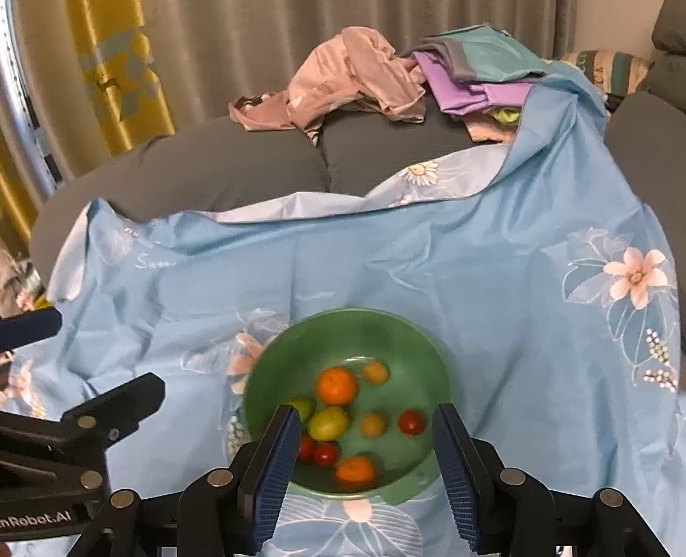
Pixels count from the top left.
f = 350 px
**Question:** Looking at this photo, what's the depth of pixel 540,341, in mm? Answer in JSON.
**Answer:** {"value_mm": 393}

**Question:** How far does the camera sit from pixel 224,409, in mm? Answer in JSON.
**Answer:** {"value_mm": 392}

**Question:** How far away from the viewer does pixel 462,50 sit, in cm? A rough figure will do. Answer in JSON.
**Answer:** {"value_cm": 50}

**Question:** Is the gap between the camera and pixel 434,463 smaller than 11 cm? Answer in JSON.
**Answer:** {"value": false}

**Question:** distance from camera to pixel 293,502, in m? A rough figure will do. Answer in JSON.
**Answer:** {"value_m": 0.30}

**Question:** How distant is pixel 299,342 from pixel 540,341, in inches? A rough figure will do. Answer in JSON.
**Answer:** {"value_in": 12}

